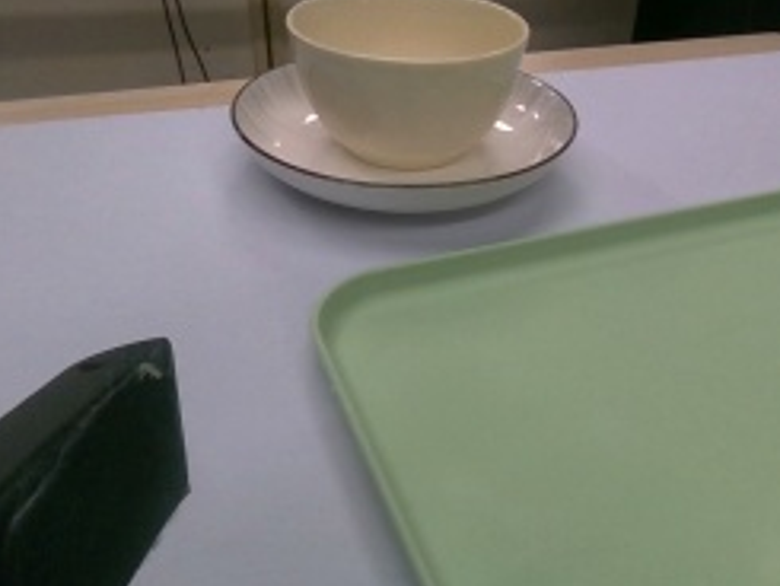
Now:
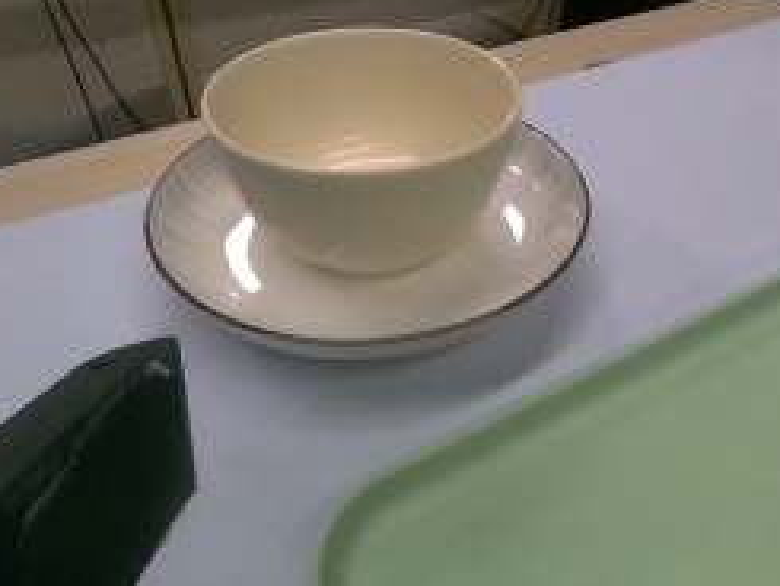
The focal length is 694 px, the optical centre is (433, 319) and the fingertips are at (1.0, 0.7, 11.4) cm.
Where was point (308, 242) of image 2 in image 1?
[352, 125]
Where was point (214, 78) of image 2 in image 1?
[300, 1]
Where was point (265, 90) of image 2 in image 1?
[339, 16]
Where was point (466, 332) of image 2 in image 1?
[466, 195]
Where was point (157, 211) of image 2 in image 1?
[242, 104]
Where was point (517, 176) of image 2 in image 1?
[521, 112]
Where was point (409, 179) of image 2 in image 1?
[428, 69]
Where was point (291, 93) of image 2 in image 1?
[357, 29]
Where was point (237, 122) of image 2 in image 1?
[314, 31]
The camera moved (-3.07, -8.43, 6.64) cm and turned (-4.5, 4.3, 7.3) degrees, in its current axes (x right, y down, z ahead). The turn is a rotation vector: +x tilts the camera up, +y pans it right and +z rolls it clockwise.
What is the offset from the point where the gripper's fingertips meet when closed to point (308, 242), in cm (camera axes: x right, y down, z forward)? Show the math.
In image 1: (352, 125)
Lens distortion: small
With the camera's turn undone = (352, 125) rotated by (4.5, -4.3, -7.3) degrees = (267, 78)
Shift in y = 78 − 242 = -164 px
Pixels from centre = 78 − 319 = -241 px
Depth = (focal length × move down − pixels from centre × move ahead) / shift = (694 × (-8.43) − (-241) × 6.64) / (-164) = (-5850.42 − (-1600.24)) / (-164) = -4250.18 / (-164) = 25.9 cm
Right of the camera = (x − centre x) × depth / focal length = (308 − 433) × 25.9 / 694 = -4.7 cm
Down from the camera = (y − centre y) × depth / focal length = (242 − 319) × 25.9 / 694 = -2.9 cm
Offset = (right, down, depth) − fingertips = (-4.7, -2.9, 25.9) − (1.0, 0.7, 11.4) = (-5.7, -3.6, 14.5) cm
Would the fingertips close on that exact spot? no
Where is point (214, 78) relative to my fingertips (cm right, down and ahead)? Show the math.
In image 1: (300, 1)
Lens distortion: small
With the camera's turn undone = (300, 1) rotated by (4.5, -4.3, -7.3) degrees = (193, -50)
Shift in y = -50 − 78 = -128 px
Pixels from centre = -50 − 319 = -369 px
Depth = (focal length × move down − pixels from centre × move ahead) / shift = (694 × (-8.43) − (-369) × 6.64) / (-128) = (-5850.42 − (-2450.16)) / (-128) = -3400.26 / (-128) = 26.6 cm
Right of the camera = (x − centre x) × depth / focal length = (214 − 433) × 26.6 / 694 = -8.4 cm
Down from the camera = (y − centre y) × depth / focal length = (78 − 319) × 26.6 / 694 = -9.2 cm
Offset = (right, down, depth) − fingertips = (-8.4, -9.2, 26.6) − (1.0, 0.7, 11.4) = (-9.4, -9.9, 15.2) cm
Would the fingertips close on that exact spot? no
